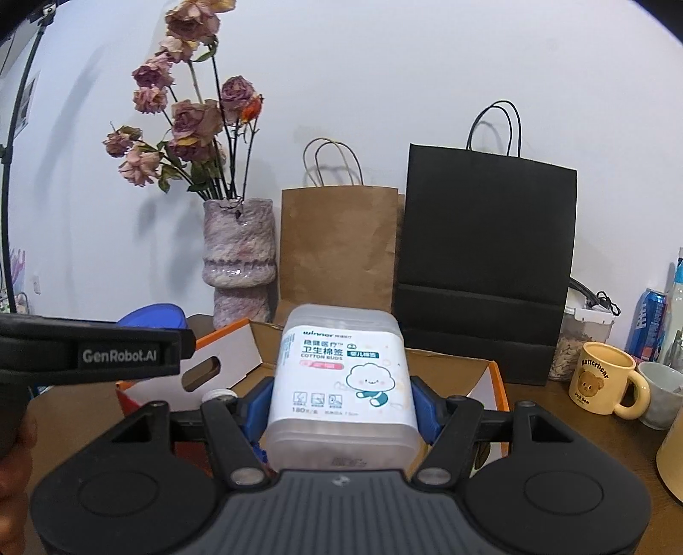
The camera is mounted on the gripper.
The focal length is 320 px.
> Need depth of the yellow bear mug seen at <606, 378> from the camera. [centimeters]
approx. 30.6 centimeters
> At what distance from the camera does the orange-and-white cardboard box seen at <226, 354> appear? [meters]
approx. 0.375 meters
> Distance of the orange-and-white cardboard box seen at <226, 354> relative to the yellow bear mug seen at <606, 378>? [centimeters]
approx. 50.2 centimeters
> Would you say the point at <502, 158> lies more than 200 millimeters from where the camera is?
yes
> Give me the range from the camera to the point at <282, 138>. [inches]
approx. 20.9 inches
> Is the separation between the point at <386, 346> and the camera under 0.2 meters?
yes
